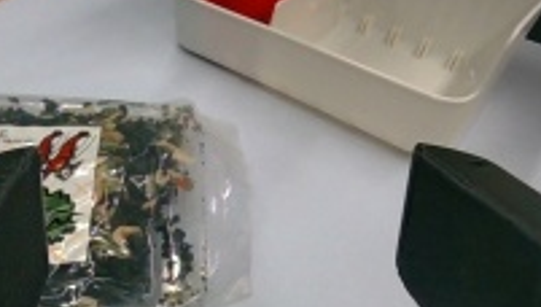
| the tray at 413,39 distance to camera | 19.3 in |
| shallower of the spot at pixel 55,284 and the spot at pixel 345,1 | the spot at pixel 55,284 |
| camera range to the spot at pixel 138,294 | 10.2 in |
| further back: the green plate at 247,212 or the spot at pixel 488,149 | not in view |
